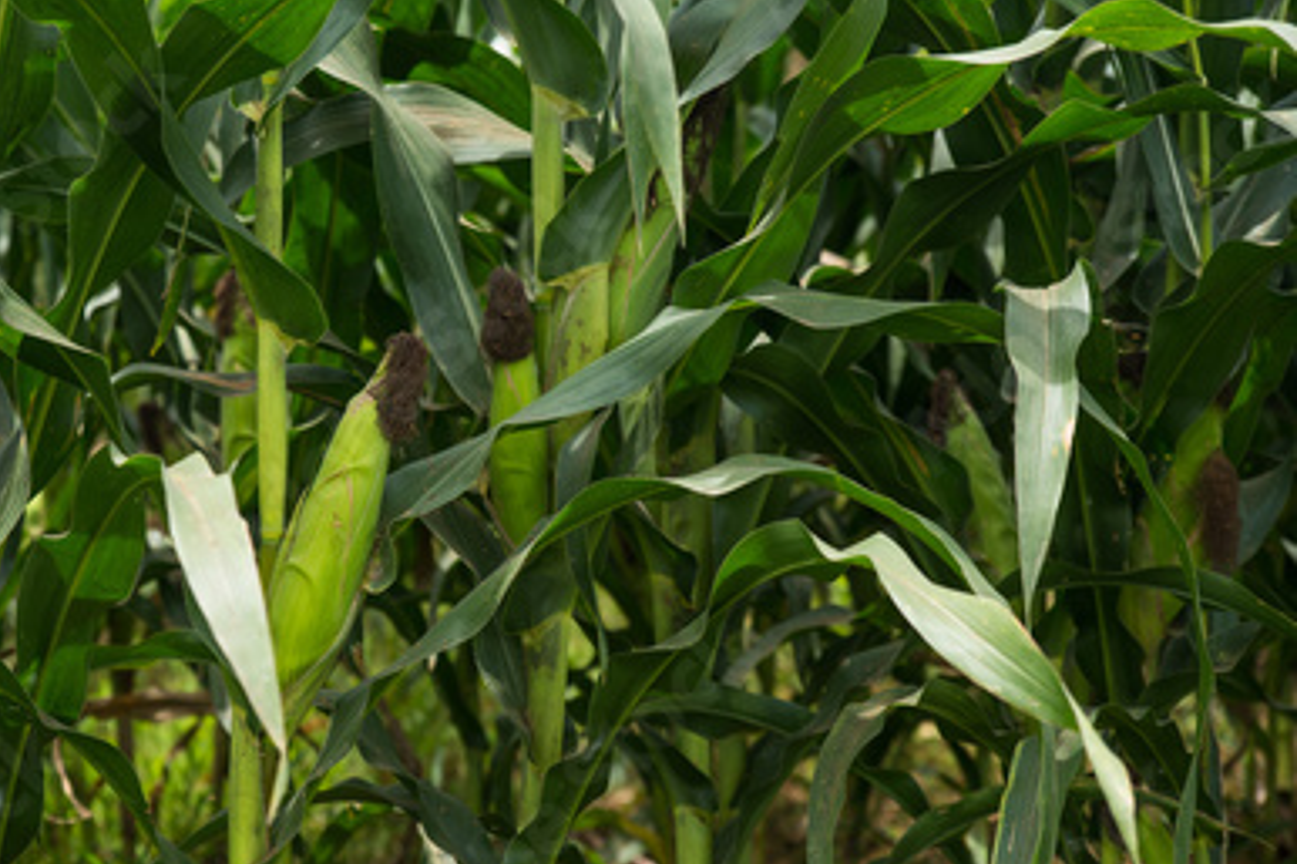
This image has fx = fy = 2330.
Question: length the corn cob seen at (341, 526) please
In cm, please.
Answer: 25.9 cm.

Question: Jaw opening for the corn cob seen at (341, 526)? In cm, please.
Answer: 5.5 cm.

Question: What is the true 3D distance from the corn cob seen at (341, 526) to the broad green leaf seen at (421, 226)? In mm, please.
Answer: 229 mm.

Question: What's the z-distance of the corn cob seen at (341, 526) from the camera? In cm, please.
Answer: 150.7 cm.

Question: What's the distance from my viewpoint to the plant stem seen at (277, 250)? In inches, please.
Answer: 63.1 in.

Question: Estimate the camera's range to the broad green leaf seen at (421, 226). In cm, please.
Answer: 160.6 cm.

